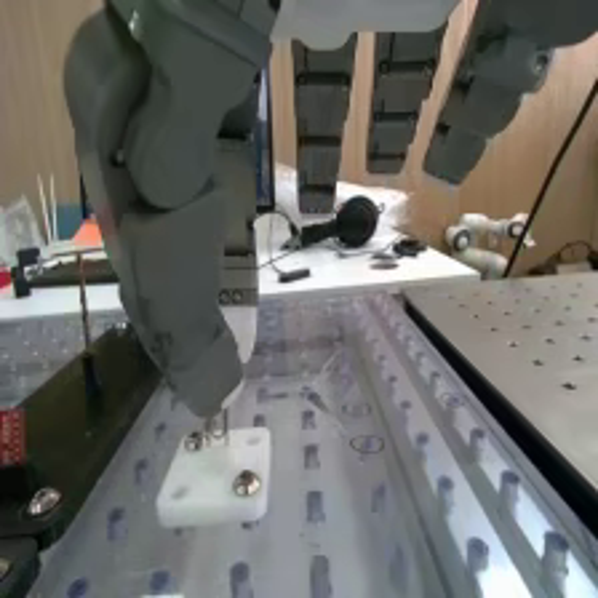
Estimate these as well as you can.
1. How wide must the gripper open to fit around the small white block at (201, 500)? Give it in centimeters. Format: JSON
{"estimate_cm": 4.0}
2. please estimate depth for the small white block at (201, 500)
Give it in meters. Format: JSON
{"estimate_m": 0.131}
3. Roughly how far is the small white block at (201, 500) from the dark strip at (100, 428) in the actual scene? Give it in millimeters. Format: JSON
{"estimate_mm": 73}
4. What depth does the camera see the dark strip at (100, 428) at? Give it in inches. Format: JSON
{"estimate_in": 6.8}
